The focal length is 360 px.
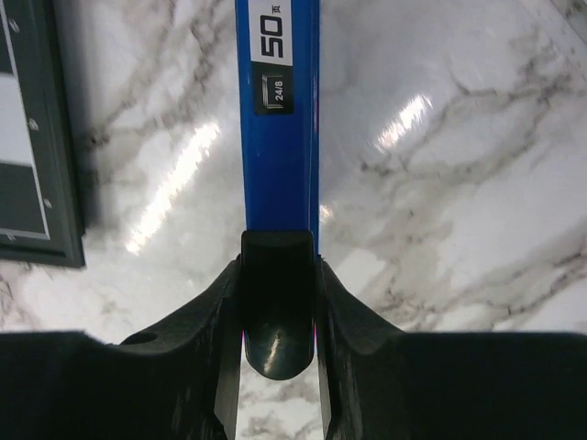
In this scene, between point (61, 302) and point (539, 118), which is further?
point (61, 302)

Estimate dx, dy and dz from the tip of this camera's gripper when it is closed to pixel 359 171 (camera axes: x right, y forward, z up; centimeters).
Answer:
(3.6, 2.4, 4.4)

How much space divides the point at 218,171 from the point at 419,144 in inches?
3.77

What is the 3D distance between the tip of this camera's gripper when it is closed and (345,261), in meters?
0.057

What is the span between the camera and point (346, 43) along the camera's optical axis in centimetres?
14.9

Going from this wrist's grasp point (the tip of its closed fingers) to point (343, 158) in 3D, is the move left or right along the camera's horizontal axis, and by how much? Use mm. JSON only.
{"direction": "right", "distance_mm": 28}

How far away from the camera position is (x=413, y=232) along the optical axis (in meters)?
0.186

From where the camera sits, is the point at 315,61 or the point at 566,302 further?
the point at 566,302

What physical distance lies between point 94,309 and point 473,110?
231mm

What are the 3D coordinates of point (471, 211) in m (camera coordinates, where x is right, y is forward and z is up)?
(0.088, 0.180, 0.005)

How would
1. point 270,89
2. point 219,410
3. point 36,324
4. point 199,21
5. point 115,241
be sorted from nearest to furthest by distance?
point 219,410, point 270,89, point 199,21, point 115,241, point 36,324

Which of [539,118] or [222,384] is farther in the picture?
[539,118]

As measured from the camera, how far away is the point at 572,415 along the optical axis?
29 mm

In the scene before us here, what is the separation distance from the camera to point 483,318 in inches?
8.27

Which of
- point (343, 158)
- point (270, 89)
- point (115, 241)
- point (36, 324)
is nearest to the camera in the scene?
point (270, 89)

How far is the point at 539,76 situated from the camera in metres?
0.152

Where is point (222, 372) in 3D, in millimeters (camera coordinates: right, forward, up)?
(-17, 83, -35)

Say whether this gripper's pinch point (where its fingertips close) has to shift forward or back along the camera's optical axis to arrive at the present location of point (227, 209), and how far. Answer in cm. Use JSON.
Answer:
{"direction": "forward", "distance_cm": 3.4}

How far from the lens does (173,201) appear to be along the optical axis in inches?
7.16

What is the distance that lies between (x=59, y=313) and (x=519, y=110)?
0.271m

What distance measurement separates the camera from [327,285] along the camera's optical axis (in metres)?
0.113

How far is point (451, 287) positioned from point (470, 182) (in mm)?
62

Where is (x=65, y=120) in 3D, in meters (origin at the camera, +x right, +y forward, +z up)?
(-0.097, 0.150, 0.043)

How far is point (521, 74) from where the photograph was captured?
15.2 cm

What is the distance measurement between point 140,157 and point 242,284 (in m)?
0.089

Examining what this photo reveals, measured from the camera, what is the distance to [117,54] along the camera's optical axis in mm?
152

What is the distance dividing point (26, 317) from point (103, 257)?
74 millimetres
